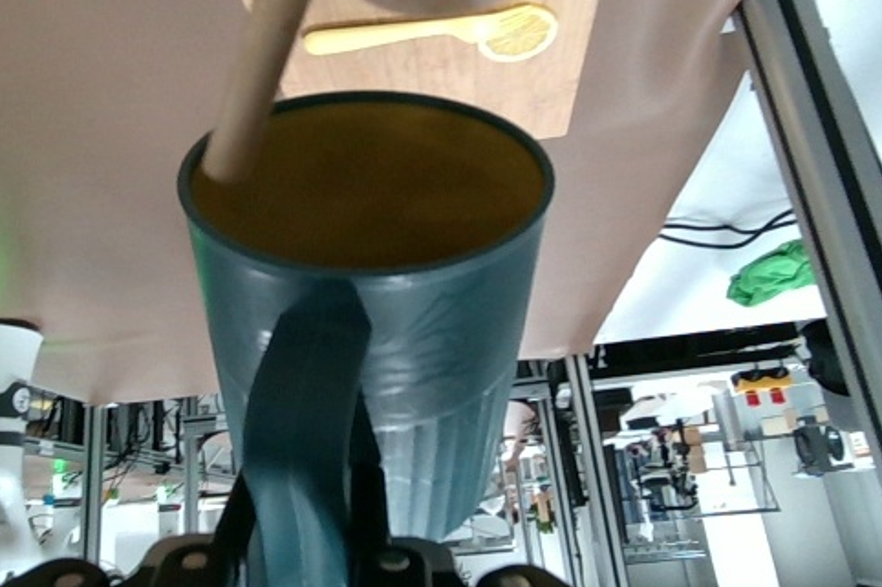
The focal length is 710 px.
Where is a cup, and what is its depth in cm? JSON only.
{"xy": [405, 311], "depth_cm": 12.8}
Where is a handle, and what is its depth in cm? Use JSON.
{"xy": [343, 37], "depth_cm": 49.7}
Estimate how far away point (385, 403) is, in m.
0.139
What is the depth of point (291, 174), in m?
0.168
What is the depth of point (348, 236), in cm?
16.1
